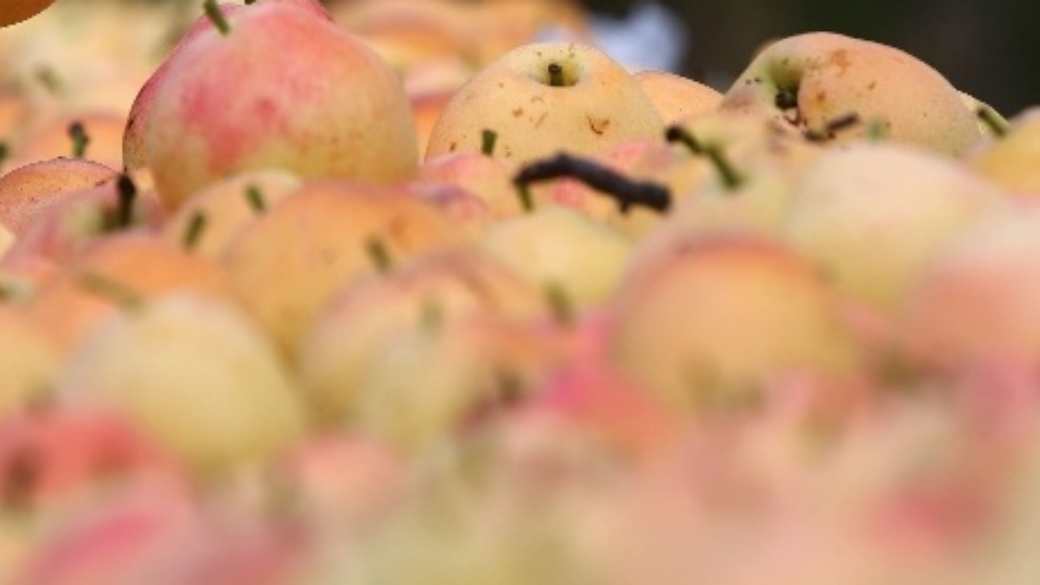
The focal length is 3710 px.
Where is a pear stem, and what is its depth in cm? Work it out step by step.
Location: (597, 182)
Endpoints: (520, 168), (669, 198)
Apparent span = √((669 - 520)² + (198 - 168)²) = 152 px
Real span ≈ 3.6 cm
Depth = focal length · real span / apparent span = 3710 · 3.6 / 152 = 87.9 cm
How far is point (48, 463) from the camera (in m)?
0.719
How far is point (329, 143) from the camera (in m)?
0.947
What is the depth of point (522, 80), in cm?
108.4
